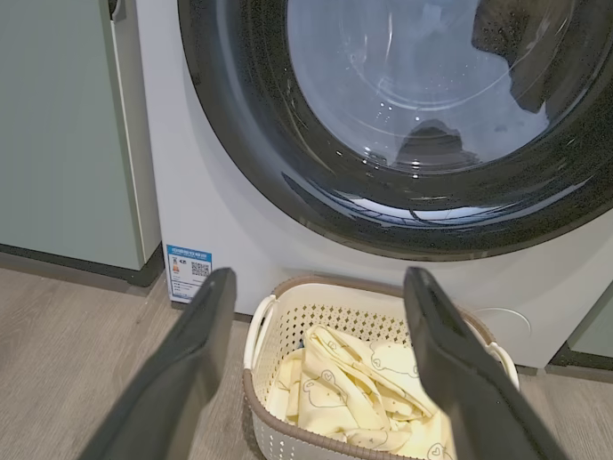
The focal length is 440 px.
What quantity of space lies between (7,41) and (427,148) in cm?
48.5

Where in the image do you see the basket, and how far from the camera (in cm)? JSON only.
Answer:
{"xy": [331, 457], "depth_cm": 45.1}

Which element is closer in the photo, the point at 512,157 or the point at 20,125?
the point at 512,157

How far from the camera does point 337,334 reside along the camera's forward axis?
0.567 meters

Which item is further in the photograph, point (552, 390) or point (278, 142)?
point (552, 390)

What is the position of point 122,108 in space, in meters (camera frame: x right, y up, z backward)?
(-0.219, 0.143, -0.516)

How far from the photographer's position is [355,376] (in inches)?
20.84

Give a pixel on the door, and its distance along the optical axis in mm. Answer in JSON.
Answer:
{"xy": [466, 74], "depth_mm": 432}

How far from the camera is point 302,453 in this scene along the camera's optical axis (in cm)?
46.5

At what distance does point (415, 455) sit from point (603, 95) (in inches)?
17.15

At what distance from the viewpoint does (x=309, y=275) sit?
621 millimetres

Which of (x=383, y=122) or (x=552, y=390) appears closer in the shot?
(x=383, y=122)

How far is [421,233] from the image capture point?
0.495 m

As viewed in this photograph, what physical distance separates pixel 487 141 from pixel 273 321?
0.346m

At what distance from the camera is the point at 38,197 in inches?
24.35

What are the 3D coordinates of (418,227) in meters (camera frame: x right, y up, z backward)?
(0.128, 0.002, -0.493)

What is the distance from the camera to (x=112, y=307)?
74.2cm

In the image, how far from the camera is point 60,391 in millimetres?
618

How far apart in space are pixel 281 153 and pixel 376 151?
0.112 meters
